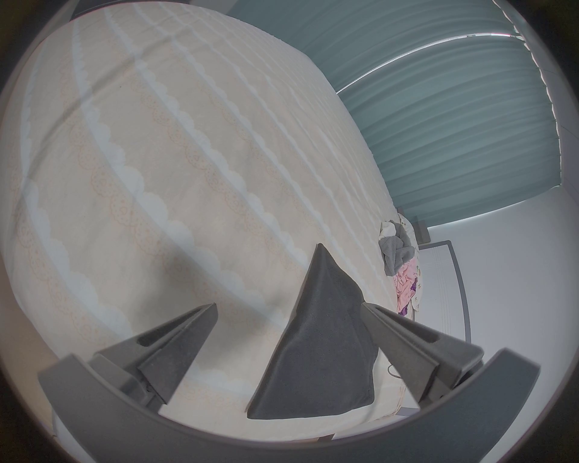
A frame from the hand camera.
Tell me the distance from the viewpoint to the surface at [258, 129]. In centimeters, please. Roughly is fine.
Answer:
19 cm
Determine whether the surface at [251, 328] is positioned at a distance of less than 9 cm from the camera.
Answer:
no
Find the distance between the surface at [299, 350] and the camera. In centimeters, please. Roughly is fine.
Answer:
14 cm
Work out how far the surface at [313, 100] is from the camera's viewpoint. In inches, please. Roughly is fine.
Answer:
16 in
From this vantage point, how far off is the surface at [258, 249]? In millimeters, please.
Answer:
152 mm
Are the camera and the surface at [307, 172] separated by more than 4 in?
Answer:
yes
